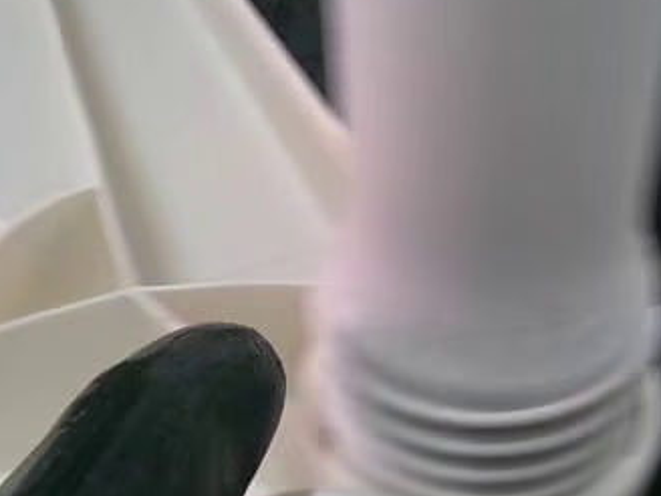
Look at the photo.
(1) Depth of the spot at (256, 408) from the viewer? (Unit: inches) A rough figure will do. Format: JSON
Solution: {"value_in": 4}
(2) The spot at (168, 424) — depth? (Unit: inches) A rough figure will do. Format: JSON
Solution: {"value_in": 3}
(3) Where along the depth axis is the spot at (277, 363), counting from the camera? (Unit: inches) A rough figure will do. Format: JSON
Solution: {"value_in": 4}
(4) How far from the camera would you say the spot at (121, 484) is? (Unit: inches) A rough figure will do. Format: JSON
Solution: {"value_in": 3}
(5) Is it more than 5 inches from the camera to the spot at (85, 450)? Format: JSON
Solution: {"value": false}
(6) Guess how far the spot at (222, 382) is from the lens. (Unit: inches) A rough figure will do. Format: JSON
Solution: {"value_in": 3}
